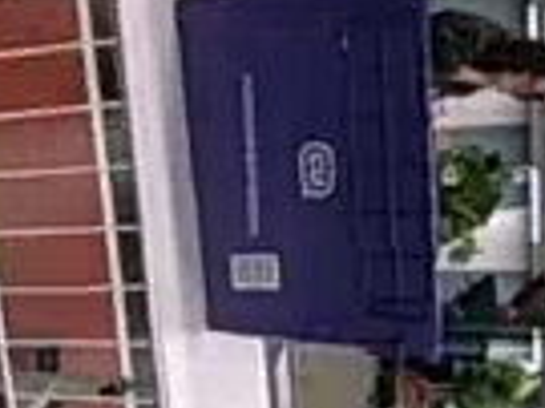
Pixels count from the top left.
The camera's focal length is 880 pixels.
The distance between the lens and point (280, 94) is 3.9 feet.
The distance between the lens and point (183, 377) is 3.9 feet.
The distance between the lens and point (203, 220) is 4.2 feet.
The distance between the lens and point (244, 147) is 4.0 feet.
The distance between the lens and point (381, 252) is 4.0 feet.
